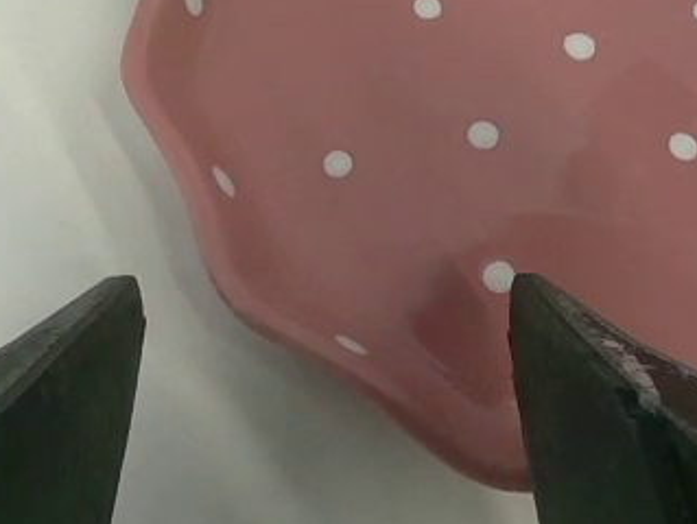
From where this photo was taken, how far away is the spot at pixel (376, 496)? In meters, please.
~0.160 m
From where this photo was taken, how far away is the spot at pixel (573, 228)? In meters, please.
~0.169 m
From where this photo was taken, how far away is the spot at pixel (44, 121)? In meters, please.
~0.182 m
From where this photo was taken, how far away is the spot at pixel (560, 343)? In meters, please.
~0.118 m
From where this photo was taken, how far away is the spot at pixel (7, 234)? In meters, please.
~0.174 m
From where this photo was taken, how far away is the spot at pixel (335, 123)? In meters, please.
~0.177 m
